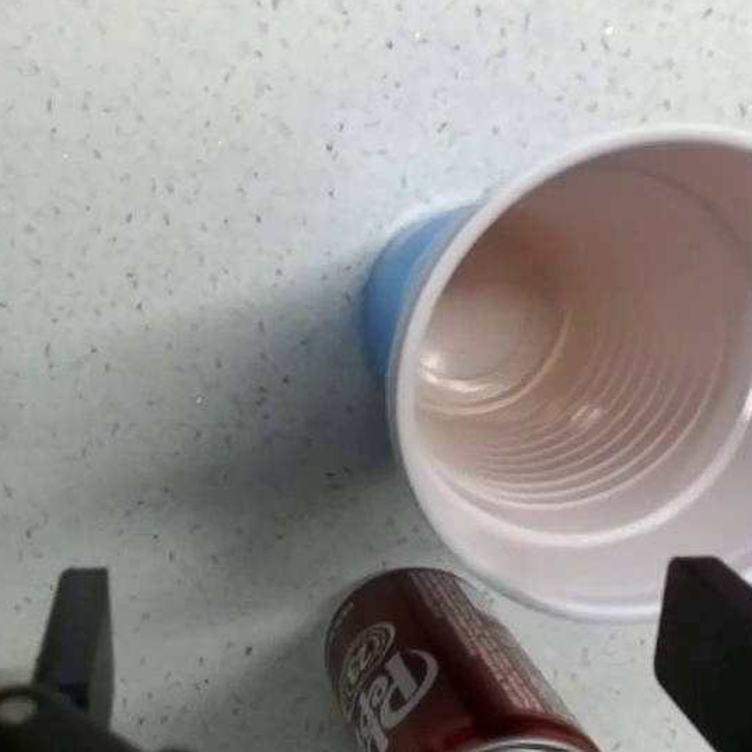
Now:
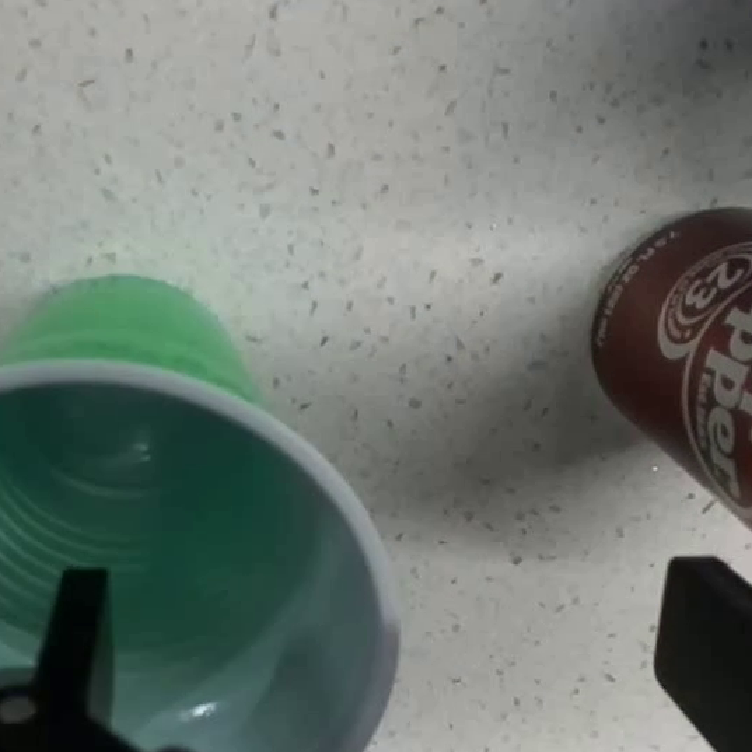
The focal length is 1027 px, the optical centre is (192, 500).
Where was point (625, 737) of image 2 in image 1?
out of view
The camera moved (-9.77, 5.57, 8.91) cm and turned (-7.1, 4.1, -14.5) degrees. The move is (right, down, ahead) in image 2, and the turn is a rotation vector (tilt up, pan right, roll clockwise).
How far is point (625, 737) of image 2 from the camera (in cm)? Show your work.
In image 1: out of view, so can't triangulate
Estimated depth ≈ 31.5 cm
